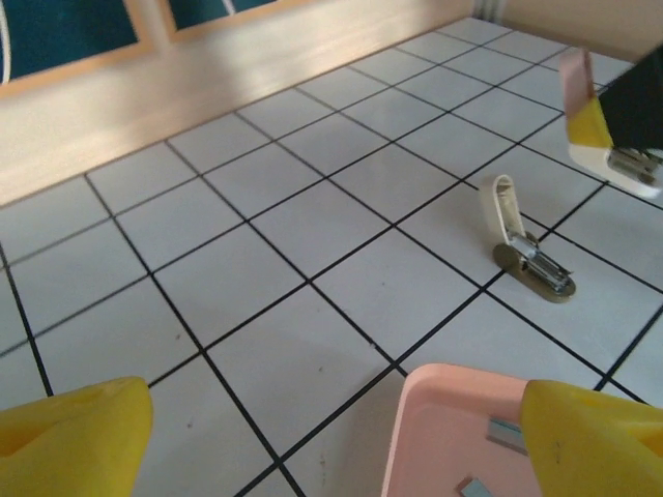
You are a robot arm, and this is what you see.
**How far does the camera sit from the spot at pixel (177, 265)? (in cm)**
About 36.4 cm.

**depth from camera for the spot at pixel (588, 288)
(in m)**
That's 0.323 m.

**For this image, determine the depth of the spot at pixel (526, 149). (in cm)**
That's 45.4 cm.

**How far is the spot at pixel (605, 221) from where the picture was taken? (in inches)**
That's 14.7 in.

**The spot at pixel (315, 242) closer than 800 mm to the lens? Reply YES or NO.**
YES

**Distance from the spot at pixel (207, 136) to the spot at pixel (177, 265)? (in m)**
It comes to 0.213 m.

